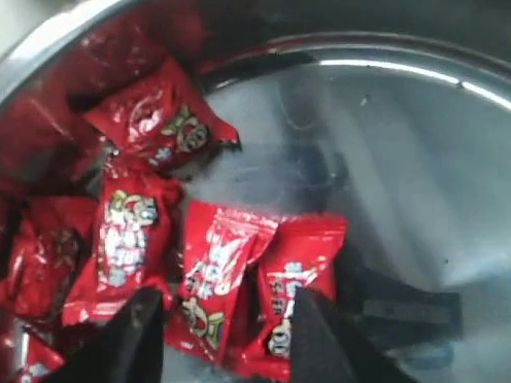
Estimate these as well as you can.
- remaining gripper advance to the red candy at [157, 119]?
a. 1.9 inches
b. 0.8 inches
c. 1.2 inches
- c
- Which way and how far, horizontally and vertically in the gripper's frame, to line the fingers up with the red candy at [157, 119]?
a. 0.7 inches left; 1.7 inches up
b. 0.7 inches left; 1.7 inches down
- a
